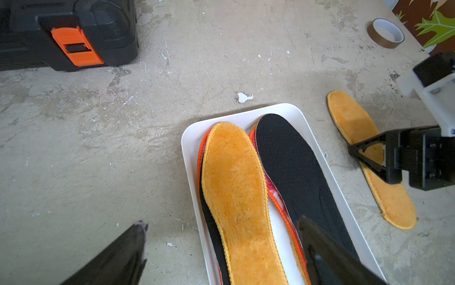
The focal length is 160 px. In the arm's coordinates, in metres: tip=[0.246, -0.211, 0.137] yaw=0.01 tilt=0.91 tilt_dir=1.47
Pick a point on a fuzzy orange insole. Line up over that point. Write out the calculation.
Fuzzy orange insole: at (234, 186)
Spot straight below the gripper: (214, 224)
Error right in the picture ≈ 0.023 m
Error up in the picture ≈ 0.040 m
Picture right, in the arm's axes = (cos(yaw), sin(yaw)) = (cos(0.01), sin(0.01)) = (1.000, 0.010)
Picture up, in the arm's axes = (-sin(yaw), cos(yaw)) = (-0.010, 1.000)
Move = error right × picture right + error up × picture up = 0.023 × (1.000, 0.010) + 0.040 × (-0.010, 1.000) = (0.023, 0.040) m
New position = tip + move = (0.246, -0.211) + (0.023, 0.040) = (0.269, -0.171) m
Length of the move = √(0.023² + 0.040²) = 0.046 m
Lined up already (within 0.02 m)? 0.046 ≥ 0.02, so no
